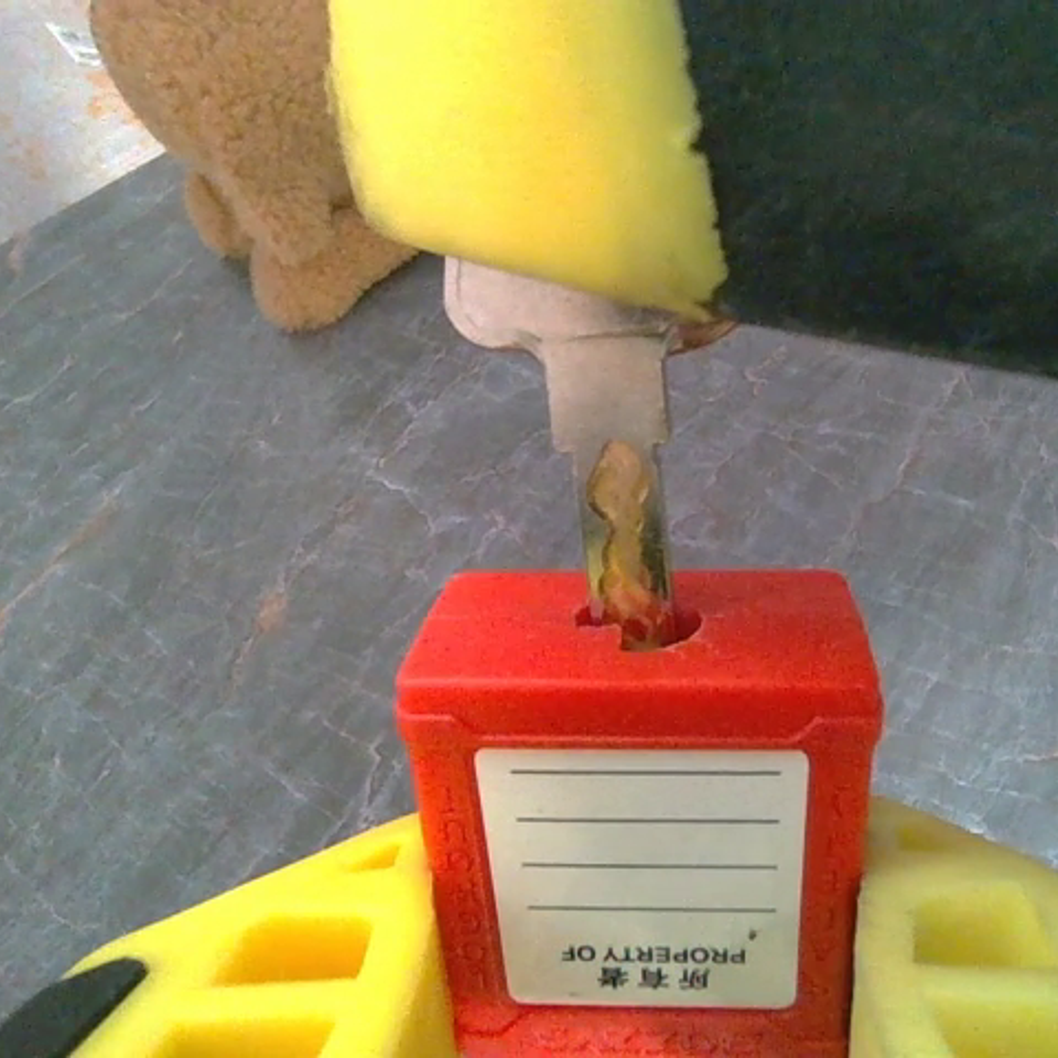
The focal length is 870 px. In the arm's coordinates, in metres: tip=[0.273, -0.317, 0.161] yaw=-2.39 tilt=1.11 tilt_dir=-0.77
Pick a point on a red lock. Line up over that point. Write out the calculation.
Red lock: pixel (644, 821)
Where the gripper would land: (657, 852)
Offset right in the image ≈ 0.002 m
Offset up in the image ≈ -0.005 m (measured parallel to the ground, though from here the point appears above the landing spot)
Image right, in the arm's axes = (cos(yaw), sin(yaw)) = (cos(-2.39), sin(-2.39)) = (-0.731, -0.683)
Image up, in the arm's axes = (-sin(yaw), cos(yaw)) = (0.683, -0.731)
Move = offset right * image right + offset up * image up = 0.002 * (-0.731, -0.683) + (-0.005) * (0.683, -0.731) = (-0.005, 0.002) m
New position = tip + move = (0.273, -0.317) + (-0.005, 0.002) = (0.268, -0.315) m
Length of the move = sqrt((-0.005)^2 + 0.002^2) = 0.005 m
Already lined up (within 0.02 m)? 0.005 < 0.02, so yes
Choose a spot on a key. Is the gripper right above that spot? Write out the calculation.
Key: pixel (600, 351)
Where the gripper would land: (657, 852)
Offset right in the image ≈ 0.003 m
Offset up in the image ≈ 0.023 m
Image right, in the arm's axes = (cos(yaw), sin(yaw)) = (cos(-2.39), sin(-2.39)) = (-0.731, -0.683)
Image up, in the arm's axes = (-sin(yaw), cos(yaw)) = (0.683, -0.731)
Move = offset right * image right + offset up * image up = 0.003 * (-0.731, -0.683) + 0.023 * (0.683, -0.731) = (0.014, -0.019) m
New position = tip + move = (0.273, -0.317) + (0.014, -0.019) = (0.287, -0.336) m
Length of the move = sqrt(0.014^2 + (-0.019)^2) = 0.024 m
Lined up (within 0.02 m)? 0.024 >= 0.02, so no
